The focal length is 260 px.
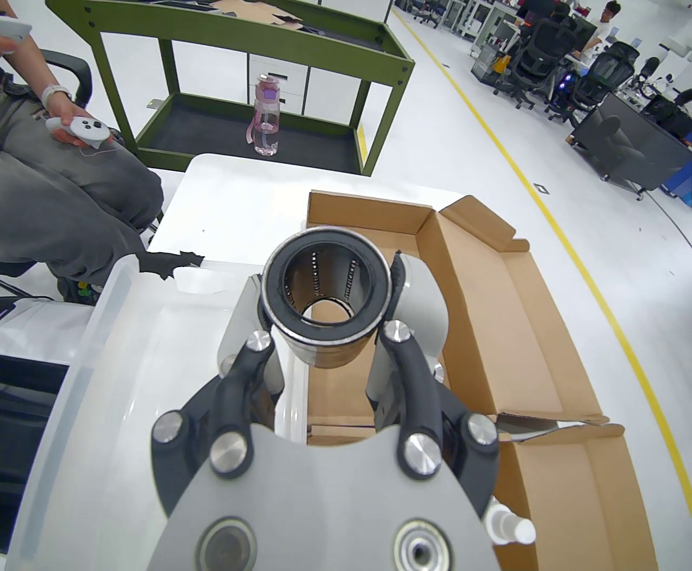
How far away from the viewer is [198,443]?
6.9 cm

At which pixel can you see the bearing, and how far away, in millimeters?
[328,346], 98 millimeters

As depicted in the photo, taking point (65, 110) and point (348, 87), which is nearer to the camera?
point (65, 110)

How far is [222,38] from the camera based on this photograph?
0.47 metres

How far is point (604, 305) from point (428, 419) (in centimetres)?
204.2

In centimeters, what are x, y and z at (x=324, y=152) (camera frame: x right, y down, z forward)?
(-5.0, -42.8, 90.0)

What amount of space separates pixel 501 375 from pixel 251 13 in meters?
0.91

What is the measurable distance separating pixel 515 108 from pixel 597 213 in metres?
1.91

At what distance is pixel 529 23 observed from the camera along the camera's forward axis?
2.83 meters

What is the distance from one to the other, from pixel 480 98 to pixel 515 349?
372.1 centimetres

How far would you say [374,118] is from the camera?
2.03 metres

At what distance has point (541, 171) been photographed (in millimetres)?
2190

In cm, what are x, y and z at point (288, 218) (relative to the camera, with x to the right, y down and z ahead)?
(-8.9, -9.9, 45.9)

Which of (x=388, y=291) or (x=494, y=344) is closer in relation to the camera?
(x=388, y=291)

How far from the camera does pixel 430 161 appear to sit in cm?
183.2

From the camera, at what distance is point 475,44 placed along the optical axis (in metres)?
3.99

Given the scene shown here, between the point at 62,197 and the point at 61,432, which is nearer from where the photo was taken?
the point at 61,432

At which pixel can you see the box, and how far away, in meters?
[486,325], 0.343 meters

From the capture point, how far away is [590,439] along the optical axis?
0.33 meters
